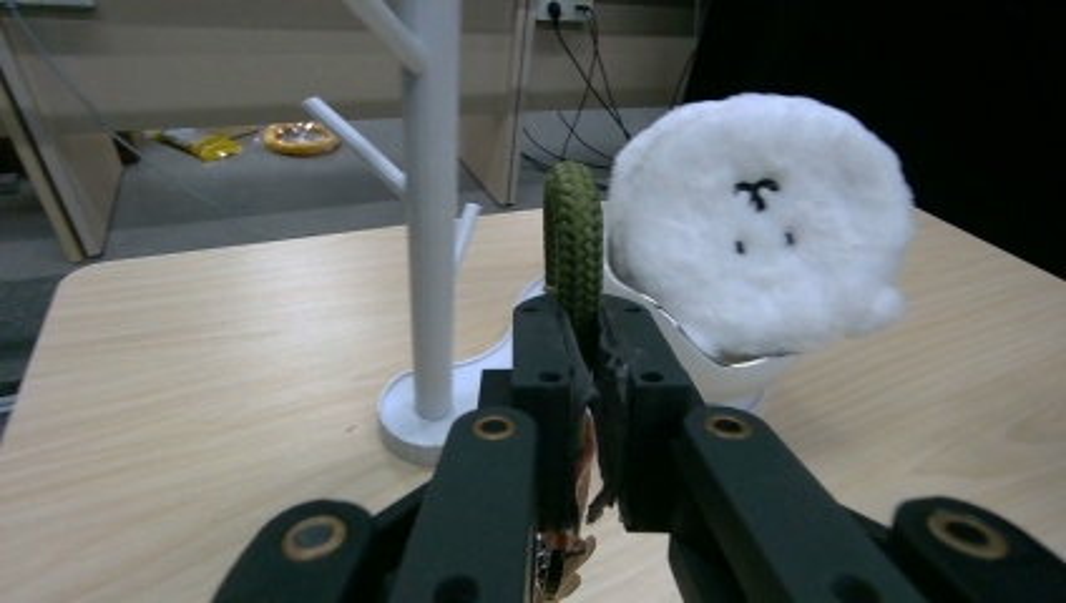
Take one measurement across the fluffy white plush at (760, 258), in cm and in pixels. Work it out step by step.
Physical size ≈ 12.8 cm
Endpoints: (760, 94), (760, 355)
Size in the image = 355 − 94 = 261 px
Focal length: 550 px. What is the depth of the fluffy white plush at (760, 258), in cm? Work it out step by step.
Depth = focal length × physical size / size in the image = 550 × 12.8 / 261 = 27.0 cm
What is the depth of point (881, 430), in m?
0.331
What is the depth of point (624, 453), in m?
0.081
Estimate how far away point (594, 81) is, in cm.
177.2
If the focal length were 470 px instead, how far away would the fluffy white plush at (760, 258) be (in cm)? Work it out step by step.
Depth = focal length × physical size / size in the image = 470 × 12.8 / 261 = 23.0 cm
